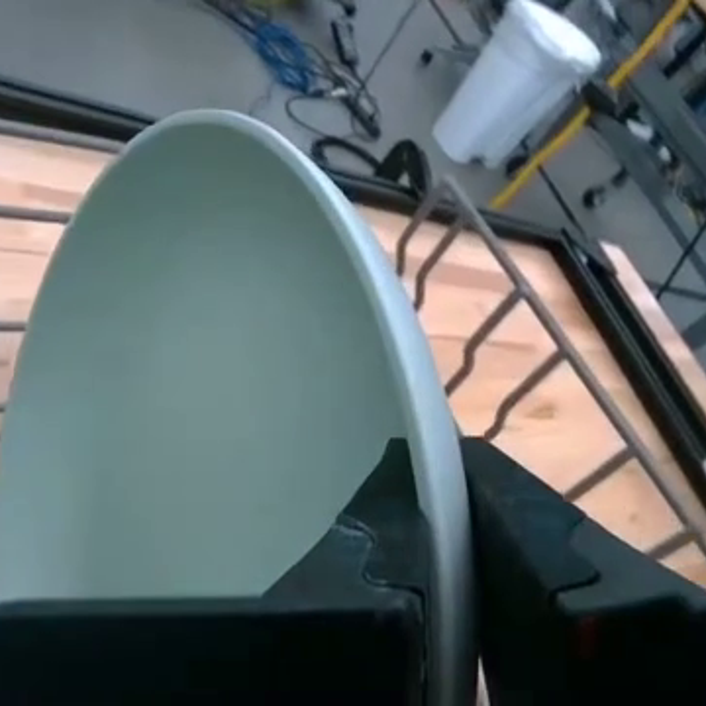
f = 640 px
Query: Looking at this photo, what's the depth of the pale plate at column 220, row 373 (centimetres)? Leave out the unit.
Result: 16.0
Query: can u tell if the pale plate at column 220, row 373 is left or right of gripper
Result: left
